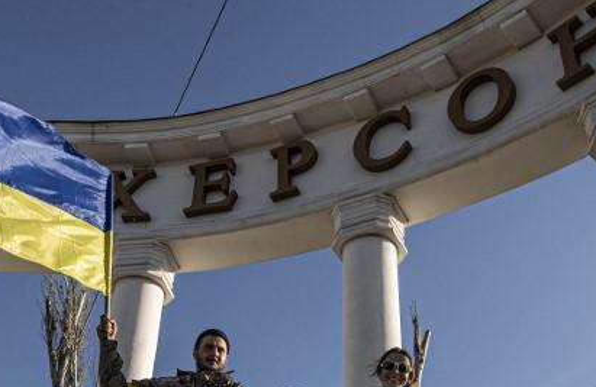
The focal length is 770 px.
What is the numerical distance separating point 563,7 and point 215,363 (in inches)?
311

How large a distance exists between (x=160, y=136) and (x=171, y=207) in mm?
1328

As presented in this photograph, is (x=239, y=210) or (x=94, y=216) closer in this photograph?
(x=94, y=216)

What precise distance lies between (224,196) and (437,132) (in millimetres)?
3762

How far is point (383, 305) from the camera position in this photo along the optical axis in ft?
34.6

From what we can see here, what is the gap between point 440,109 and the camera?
480 inches

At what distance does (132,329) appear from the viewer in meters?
12.1

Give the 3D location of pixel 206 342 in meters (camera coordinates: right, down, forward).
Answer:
(-0.71, 1.19, 6.18)

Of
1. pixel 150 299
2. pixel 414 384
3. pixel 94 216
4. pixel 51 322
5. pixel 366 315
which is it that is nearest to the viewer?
pixel 414 384

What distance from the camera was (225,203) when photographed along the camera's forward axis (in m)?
13.0

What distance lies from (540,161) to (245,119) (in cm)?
511

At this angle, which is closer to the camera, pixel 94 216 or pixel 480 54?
pixel 94 216

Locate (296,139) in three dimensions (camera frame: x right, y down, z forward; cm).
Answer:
(2, -88, 1338)

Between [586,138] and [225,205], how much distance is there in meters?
5.85

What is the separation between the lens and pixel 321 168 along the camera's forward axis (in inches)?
504

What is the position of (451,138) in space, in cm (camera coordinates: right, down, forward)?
(234, -82, 1163)

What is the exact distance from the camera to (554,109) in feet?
34.0

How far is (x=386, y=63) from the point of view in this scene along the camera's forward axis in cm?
1258

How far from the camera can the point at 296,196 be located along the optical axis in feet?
41.3

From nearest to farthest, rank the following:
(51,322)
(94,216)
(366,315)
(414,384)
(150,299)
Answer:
(414,384)
(94,216)
(366,315)
(150,299)
(51,322)

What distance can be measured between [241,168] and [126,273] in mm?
2616

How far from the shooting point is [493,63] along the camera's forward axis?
11.9 metres

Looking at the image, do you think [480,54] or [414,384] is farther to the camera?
[480,54]
